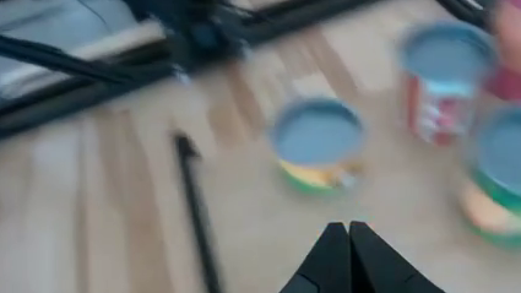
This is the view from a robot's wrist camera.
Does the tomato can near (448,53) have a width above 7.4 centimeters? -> Nope
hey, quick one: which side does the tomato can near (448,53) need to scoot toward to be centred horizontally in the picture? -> left
